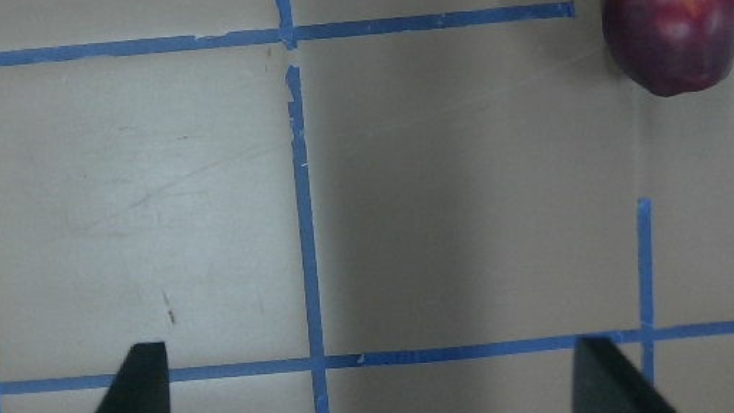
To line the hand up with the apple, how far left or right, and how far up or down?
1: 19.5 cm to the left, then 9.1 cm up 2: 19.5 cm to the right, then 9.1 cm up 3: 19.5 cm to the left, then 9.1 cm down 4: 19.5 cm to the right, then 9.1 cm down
2
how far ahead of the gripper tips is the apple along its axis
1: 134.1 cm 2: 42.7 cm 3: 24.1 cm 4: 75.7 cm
3
